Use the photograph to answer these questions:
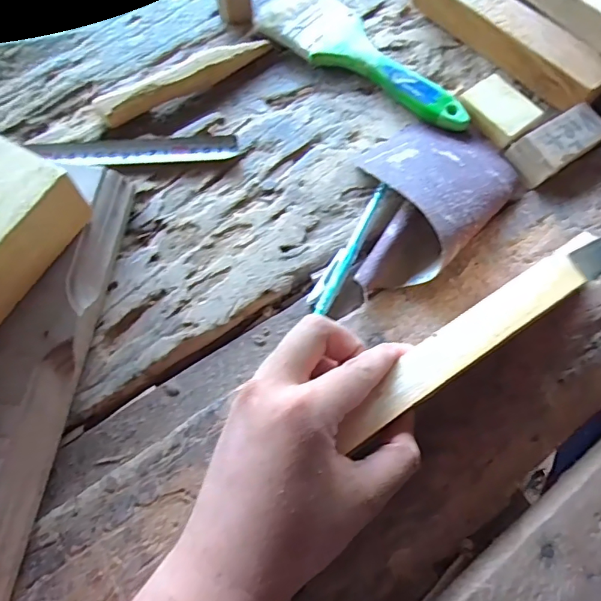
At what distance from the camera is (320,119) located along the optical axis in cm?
36.3

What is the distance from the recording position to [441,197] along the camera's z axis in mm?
299

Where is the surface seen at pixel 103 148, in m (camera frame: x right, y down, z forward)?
(-0.146, -0.113, 0.346)

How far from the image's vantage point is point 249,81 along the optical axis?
0.388 metres

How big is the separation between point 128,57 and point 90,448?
1.006ft

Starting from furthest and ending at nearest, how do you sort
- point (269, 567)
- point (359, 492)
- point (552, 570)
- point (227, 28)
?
point (227, 28) → point (552, 570) → point (359, 492) → point (269, 567)

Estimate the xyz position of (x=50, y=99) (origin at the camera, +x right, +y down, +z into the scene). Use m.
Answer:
(-0.196, -0.157, 0.366)

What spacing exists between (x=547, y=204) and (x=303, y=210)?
0.568 ft

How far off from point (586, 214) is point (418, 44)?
0.198m

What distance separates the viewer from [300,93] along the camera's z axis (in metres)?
0.379

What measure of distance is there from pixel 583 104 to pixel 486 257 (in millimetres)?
143

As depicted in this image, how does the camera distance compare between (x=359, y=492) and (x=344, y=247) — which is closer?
(x=359, y=492)

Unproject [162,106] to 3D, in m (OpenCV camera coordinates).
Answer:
(-0.110, -0.155, 0.373)

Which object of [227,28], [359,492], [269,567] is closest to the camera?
[269,567]

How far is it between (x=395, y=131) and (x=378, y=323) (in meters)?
0.157

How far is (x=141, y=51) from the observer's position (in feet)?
1.268

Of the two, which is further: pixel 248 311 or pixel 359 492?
pixel 248 311

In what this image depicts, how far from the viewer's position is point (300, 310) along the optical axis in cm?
30.7

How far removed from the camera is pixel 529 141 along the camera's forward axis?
330 mm

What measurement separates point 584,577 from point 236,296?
9.49 inches

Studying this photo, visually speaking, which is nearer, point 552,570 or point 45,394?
point 552,570

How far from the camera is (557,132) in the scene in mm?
334

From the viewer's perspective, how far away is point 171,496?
258 mm
